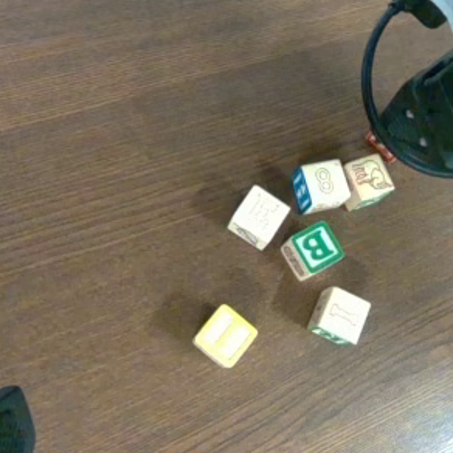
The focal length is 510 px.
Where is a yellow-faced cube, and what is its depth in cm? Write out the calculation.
Position in the image: (227, 334)
Edge pixels: (209, 357), (241, 317)
Size in the image = sqrt((241 - 209)^2 + (357 - 317)^2) = 51 px
Physical size: about 3.2 cm
Distance from the camera = focal length * physical size / size in the image = 510 * 3.2 / 51 = 32.0 cm
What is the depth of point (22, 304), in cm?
32.8
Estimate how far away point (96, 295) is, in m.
0.34
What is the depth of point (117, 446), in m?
0.32
